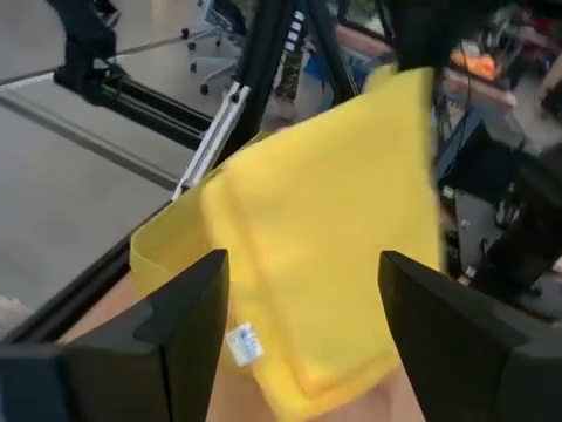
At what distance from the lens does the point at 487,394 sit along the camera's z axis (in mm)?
57

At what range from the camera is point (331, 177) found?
197 mm

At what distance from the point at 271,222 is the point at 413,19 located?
136 millimetres

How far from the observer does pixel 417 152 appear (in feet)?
0.698

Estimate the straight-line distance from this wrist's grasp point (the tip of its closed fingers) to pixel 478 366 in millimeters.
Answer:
58

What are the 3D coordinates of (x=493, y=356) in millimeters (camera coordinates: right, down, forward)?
(30, 21, 56)

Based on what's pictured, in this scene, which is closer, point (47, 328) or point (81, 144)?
point (47, 328)

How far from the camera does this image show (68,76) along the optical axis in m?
0.485

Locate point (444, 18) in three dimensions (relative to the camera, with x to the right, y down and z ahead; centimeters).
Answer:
(8.8, -10.4, 20.9)

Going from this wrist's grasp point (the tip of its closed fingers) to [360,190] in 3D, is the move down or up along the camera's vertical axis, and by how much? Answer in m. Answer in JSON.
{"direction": "up", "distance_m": 0.029}

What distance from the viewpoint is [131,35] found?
2.806m

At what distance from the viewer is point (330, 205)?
19.9 centimetres

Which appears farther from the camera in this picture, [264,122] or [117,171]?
[117,171]

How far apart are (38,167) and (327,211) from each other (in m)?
1.652

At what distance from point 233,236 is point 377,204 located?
8.0 cm

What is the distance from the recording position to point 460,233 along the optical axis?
0.486 m

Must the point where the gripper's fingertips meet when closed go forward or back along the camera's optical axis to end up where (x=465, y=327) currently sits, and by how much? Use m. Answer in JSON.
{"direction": "back", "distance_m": 0.042}

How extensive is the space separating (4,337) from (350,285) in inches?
8.84

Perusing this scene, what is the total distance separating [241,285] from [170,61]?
9.563ft

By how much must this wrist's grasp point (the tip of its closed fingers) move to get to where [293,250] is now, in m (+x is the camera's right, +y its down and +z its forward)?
(0.001, 0.002, 0.085)

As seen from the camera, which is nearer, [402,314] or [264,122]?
[402,314]

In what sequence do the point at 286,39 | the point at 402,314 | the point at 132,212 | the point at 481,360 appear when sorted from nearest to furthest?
the point at 481,360 → the point at 402,314 → the point at 286,39 → the point at 132,212

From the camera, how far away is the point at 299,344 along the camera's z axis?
0.670 ft

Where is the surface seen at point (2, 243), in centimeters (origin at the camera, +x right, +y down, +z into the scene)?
(-89.6, 10.4, 117.0)

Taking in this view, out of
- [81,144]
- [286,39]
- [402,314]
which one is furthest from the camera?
[81,144]

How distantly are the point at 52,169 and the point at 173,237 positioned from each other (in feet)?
4.956

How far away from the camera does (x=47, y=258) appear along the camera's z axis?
1.183 metres
